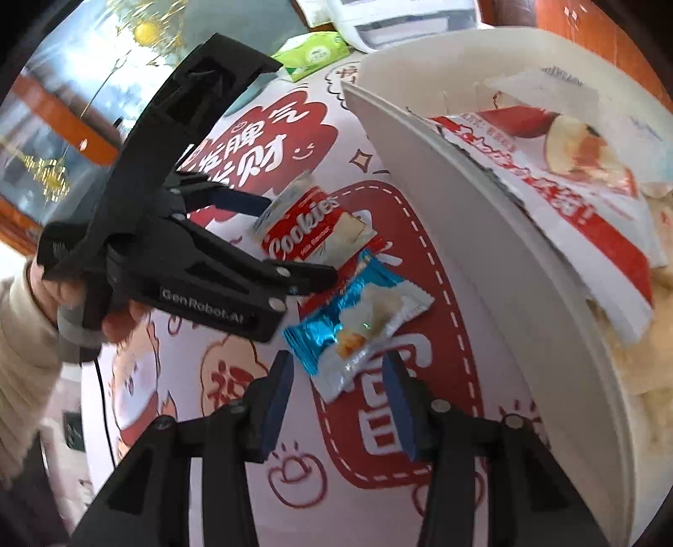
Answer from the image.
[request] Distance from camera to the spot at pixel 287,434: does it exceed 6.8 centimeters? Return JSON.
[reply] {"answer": true}
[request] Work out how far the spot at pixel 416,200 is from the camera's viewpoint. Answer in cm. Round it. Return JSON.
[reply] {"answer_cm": 15}
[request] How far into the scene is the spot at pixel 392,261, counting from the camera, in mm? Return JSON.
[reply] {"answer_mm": 158}
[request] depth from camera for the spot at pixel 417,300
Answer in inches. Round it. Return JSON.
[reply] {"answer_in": 5}
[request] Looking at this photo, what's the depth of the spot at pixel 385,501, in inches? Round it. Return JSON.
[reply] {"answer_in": 4}
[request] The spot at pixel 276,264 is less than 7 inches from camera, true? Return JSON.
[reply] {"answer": true}
